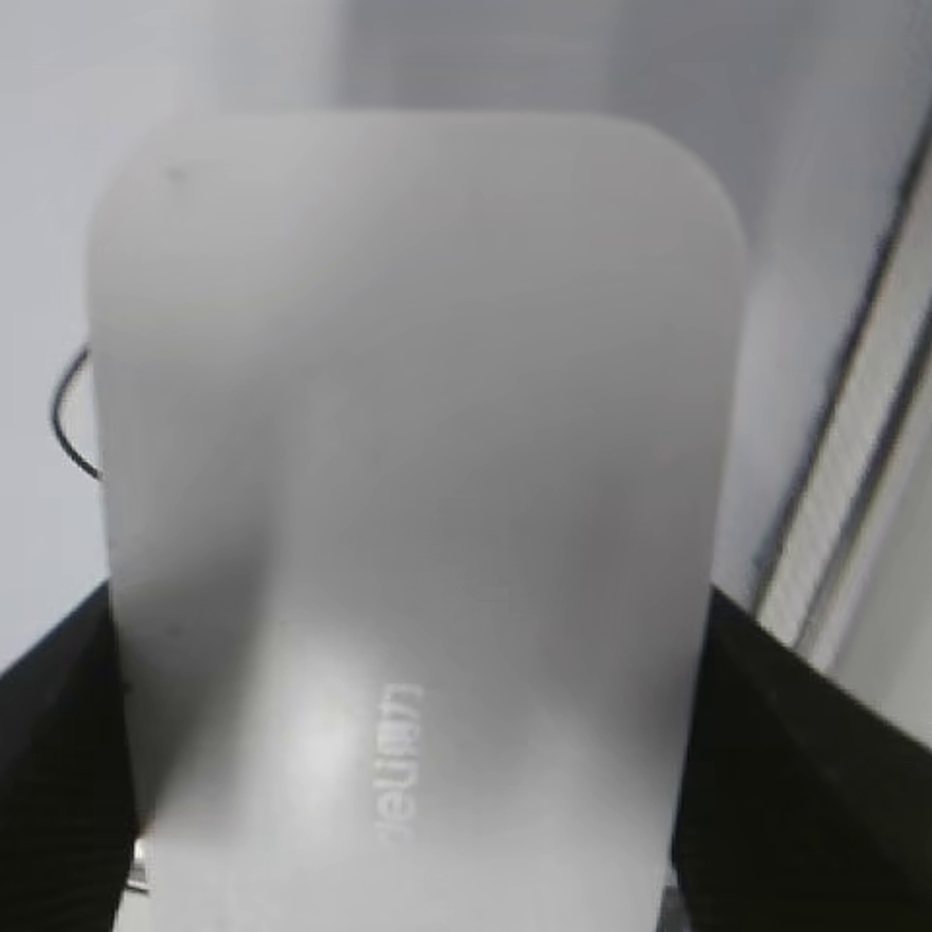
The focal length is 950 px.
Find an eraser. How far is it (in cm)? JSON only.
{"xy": [412, 350], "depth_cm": 9.0}
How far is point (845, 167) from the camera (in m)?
0.185
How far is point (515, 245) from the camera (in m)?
0.087
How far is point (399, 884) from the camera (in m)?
0.108
